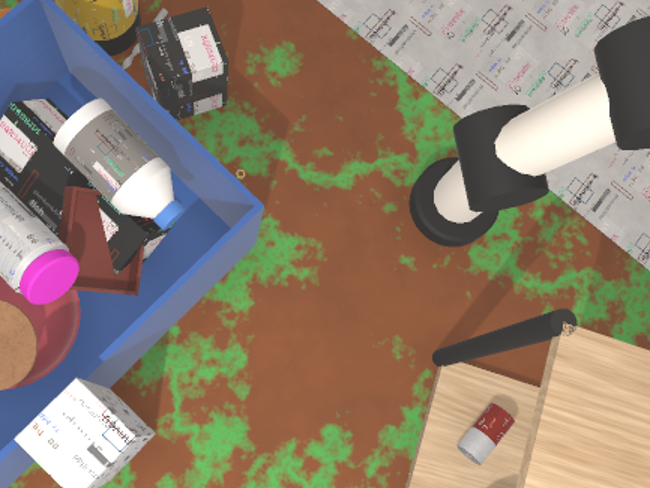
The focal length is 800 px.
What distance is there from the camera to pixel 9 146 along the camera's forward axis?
32.55 inches

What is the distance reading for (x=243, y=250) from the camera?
87.2cm

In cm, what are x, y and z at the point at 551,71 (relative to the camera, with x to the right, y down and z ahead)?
(48.1, -36.6, 172.8)

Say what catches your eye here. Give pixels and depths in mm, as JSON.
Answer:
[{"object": "box", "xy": [84, 437], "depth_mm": 640}, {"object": "battery", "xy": [485, 433], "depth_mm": 857}]

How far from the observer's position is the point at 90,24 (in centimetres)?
86.7

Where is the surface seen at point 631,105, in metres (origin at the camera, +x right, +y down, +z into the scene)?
(0.235, -0.106, 0.625)

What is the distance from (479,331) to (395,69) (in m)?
0.33

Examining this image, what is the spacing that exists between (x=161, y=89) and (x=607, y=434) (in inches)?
21.44

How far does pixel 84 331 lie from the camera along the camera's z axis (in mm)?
867

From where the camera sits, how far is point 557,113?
69.6 centimetres

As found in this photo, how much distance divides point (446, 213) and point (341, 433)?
0.891ft

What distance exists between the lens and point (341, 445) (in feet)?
2.89

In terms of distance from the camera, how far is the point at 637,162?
1.71 m

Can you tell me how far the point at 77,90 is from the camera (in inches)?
36.43
